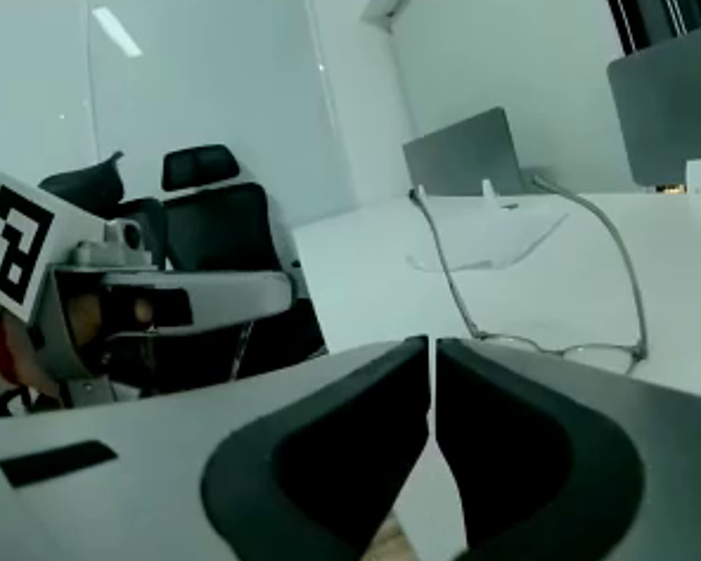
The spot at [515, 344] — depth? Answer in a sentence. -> From the viewpoint of this photo, the spot at [515, 344] is 0.297 meters away.
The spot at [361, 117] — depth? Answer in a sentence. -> From the viewpoint of this photo, the spot at [361, 117] is 1.810 meters away.
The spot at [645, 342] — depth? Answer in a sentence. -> From the viewpoint of this photo, the spot at [645, 342] is 0.219 meters away.
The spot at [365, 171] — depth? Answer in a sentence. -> From the viewpoint of this photo, the spot at [365, 171] is 1.892 meters away.
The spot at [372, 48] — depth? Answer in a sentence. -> From the viewpoint of this photo, the spot at [372, 48] is 1.717 meters away.
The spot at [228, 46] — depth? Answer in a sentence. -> From the viewpoint of this photo, the spot at [228, 46] is 1.586 meters away.
